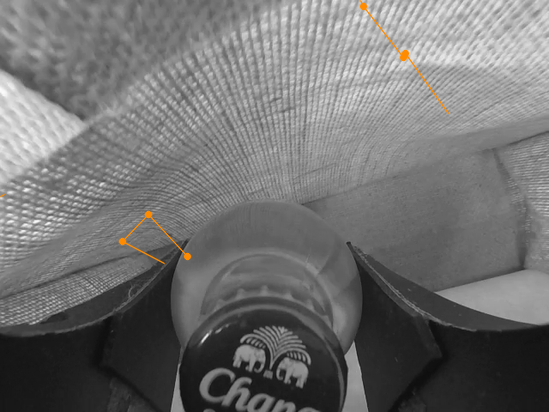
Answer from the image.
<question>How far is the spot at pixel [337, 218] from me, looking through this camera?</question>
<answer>285mm</answer>
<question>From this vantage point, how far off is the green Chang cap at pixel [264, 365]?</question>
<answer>78mm</answer>
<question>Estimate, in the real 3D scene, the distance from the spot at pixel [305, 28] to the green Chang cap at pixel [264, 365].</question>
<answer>78mm</answer>
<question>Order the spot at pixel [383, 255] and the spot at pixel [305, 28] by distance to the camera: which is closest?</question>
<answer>the spot at pixel [305, 28]</answer>
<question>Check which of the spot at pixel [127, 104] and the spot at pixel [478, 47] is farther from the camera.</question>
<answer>the spot at pixel [478, 47]</answer>
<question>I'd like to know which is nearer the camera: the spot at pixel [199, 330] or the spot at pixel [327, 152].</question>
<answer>the spot at pixel [199, 330]</answer>
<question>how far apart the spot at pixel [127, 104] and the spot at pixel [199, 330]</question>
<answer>53mm</answer>
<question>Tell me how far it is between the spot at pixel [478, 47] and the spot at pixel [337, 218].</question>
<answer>196mm</answer>
